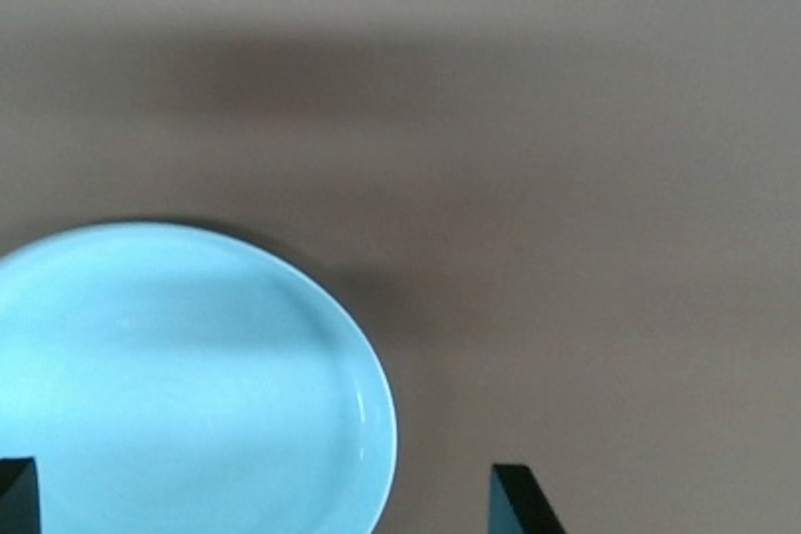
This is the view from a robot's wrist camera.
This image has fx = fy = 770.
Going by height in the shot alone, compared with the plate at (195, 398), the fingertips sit lower.
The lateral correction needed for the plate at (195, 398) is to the left.
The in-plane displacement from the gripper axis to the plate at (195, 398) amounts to 0.039 meters left and 0.035 meters down.
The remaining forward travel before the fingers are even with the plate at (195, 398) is 0.142 meters.
